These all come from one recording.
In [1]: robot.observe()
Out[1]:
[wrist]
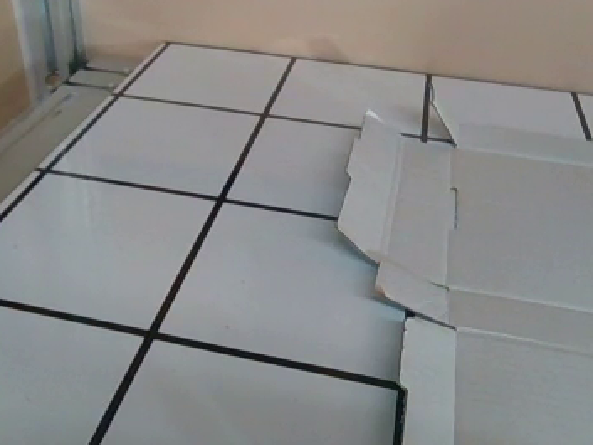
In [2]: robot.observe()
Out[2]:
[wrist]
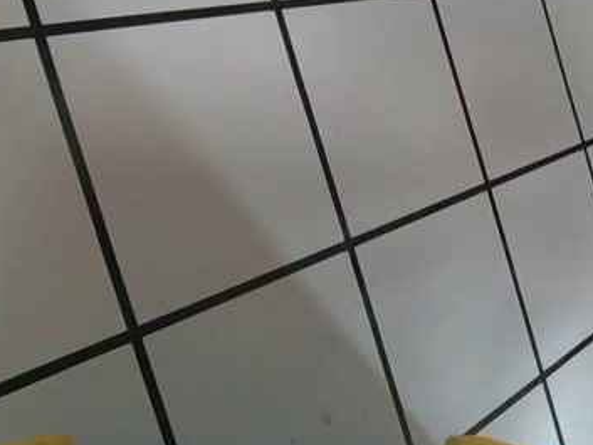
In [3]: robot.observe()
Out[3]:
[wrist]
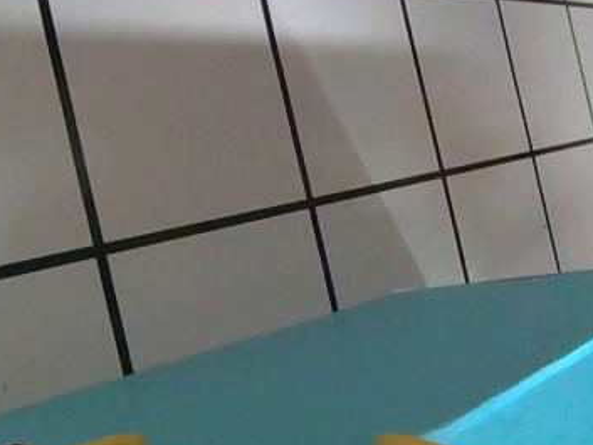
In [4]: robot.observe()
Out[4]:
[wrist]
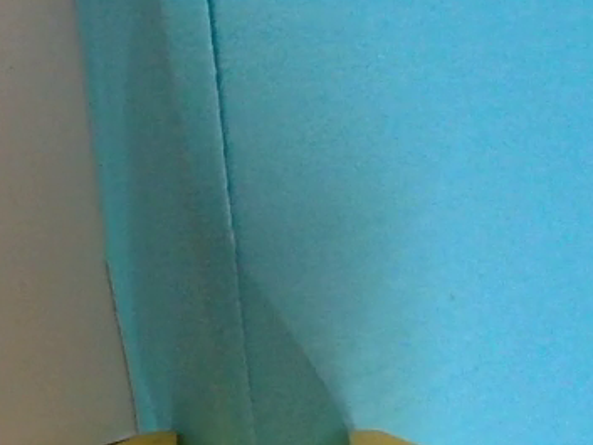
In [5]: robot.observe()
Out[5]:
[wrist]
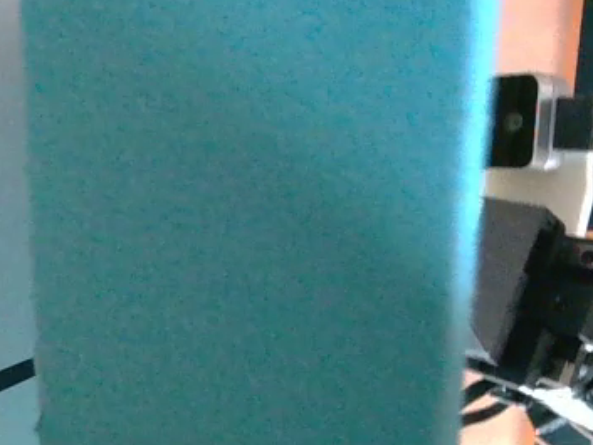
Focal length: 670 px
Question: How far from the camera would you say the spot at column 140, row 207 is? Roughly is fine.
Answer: 5 centimetres or so.

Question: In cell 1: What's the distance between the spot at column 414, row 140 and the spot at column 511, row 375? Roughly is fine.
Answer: Somewhere around 18 centimetres.

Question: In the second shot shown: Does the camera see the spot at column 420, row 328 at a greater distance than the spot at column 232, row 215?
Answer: yes

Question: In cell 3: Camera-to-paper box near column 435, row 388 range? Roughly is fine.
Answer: 14 centimetres, roughly.

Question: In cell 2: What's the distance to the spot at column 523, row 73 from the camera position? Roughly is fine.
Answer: Somewhere near 37 centimetres.

